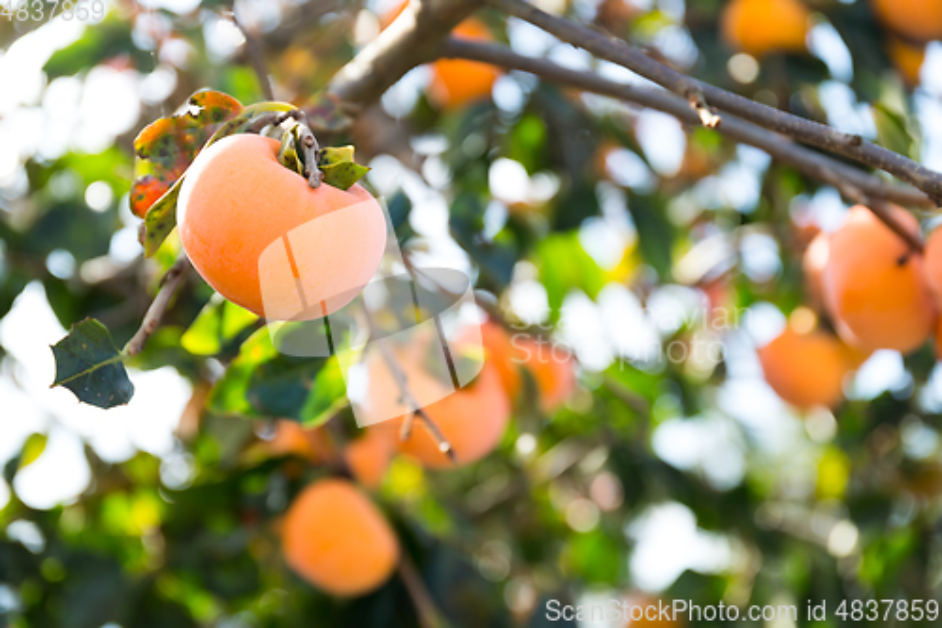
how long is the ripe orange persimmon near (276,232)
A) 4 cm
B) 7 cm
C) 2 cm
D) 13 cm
B
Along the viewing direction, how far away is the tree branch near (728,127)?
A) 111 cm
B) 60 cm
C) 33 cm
B
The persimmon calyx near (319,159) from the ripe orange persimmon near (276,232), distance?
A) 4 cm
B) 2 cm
A
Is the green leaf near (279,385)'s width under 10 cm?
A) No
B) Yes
B
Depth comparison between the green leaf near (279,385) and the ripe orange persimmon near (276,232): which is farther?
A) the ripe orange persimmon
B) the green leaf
B
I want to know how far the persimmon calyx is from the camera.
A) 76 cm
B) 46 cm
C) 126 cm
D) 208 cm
B
